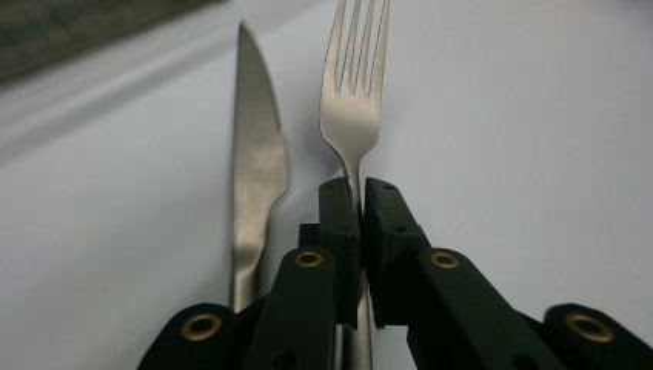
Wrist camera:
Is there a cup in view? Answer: No, no cup is visible.
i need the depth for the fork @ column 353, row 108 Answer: about 12.2 cm
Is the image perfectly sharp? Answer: No, it looks slightly soft and grainy.
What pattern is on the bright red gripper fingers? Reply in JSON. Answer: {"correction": "The gripper fingers are black, not bright red.", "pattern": "none, apart from brass-coloured ringed holes"}
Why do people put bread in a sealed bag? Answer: A sealed bag helps keep bread from drying out.
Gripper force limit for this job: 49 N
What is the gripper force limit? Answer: The gripper force limit is 49 N.
